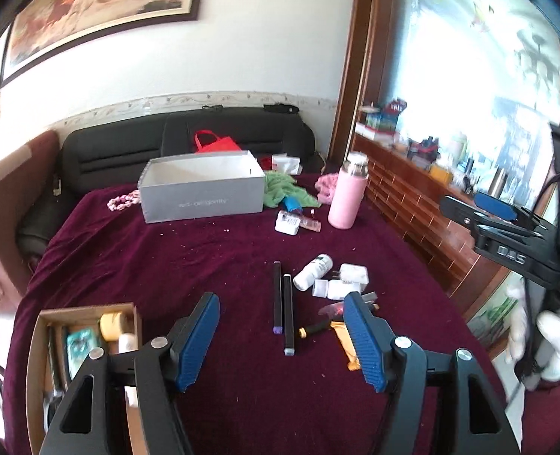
Prompt: In this picture, how far from the camera is point (341, 163) (millimetres)?
Response: 1704 mm, roughly.

Prompt: In this picture, how far from the camera is point (404, 292) (millimetres)?
Response: 389 mm, roughly.

Prompt: In this picture, how far from the camera is point (86, 302) (millimetres)?
Response: 273 mm, roughly.

